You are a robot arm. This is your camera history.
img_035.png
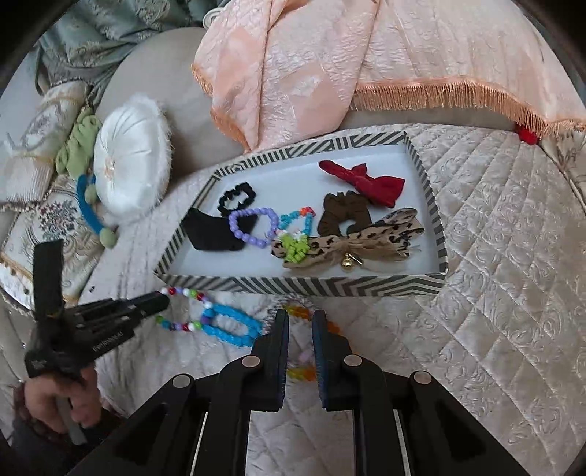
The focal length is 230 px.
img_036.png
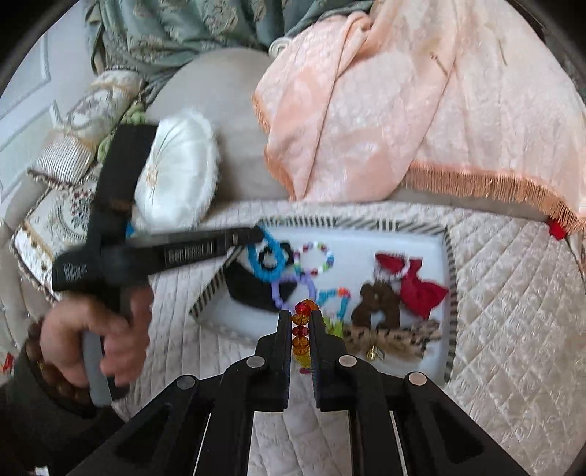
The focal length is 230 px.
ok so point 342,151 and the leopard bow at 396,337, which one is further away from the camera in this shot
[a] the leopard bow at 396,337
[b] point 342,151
[b] point 342,151
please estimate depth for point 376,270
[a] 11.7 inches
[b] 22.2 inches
[a] 11.7 inches
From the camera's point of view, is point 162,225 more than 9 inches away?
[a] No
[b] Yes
[b] Yes
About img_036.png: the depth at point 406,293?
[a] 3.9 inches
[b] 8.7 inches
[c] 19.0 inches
[b] 8.7 inches
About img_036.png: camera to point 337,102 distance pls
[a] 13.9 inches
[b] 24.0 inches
[a] 13.9 inches
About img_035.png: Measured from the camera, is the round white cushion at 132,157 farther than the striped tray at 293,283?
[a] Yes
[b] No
[a] Yes
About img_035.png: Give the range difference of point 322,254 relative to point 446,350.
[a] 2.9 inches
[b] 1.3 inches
[a] 2.9 inches
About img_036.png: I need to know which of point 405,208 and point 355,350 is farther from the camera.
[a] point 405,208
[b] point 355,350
[a] point 405,208
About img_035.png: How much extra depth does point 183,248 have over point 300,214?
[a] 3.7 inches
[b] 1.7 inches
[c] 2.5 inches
[b] 1.7 inches
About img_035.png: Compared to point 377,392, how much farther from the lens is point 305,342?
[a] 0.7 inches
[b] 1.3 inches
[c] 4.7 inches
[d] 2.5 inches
[c] 4.7 inches
